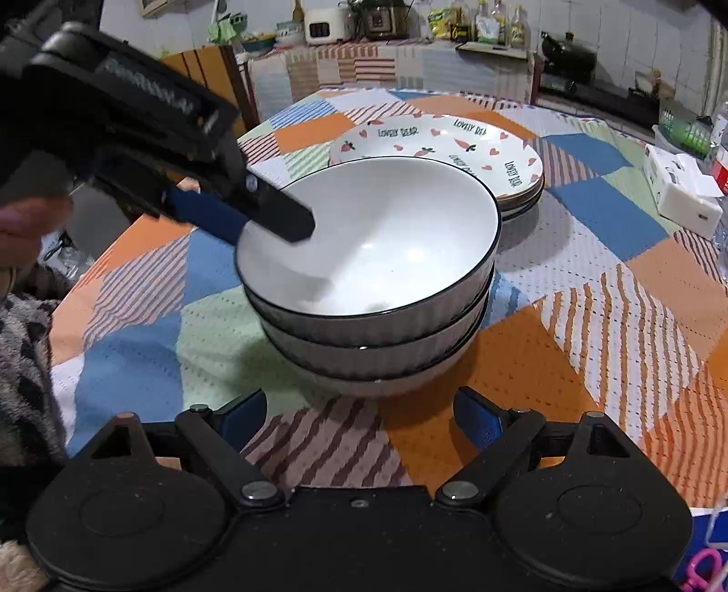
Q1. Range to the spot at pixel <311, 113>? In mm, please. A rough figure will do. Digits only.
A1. 541

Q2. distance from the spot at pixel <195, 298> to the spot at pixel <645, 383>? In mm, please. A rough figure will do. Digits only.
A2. 353

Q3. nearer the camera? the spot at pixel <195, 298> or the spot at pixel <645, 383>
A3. spot at pixel <645, 383>

